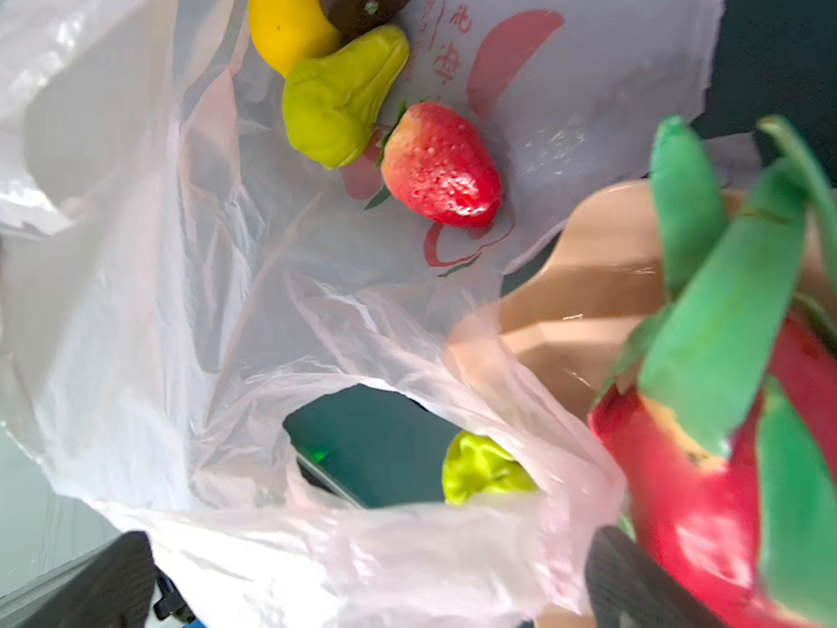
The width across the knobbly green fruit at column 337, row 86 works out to 59 mm.
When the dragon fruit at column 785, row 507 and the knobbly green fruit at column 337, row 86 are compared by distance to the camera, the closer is the dragon fruit.
